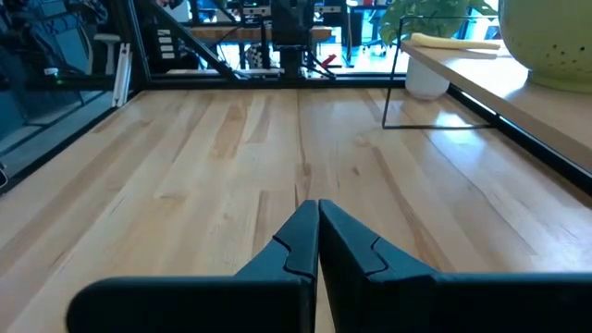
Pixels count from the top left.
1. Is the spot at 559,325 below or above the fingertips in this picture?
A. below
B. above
A.
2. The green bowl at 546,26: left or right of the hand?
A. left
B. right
B.
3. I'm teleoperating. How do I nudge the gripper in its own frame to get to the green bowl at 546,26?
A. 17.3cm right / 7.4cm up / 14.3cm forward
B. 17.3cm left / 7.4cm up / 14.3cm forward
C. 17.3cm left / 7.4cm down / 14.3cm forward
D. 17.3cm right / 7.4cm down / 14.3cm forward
A.
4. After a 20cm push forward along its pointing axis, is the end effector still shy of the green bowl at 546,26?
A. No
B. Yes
A.
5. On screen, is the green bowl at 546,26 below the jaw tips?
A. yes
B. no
B.
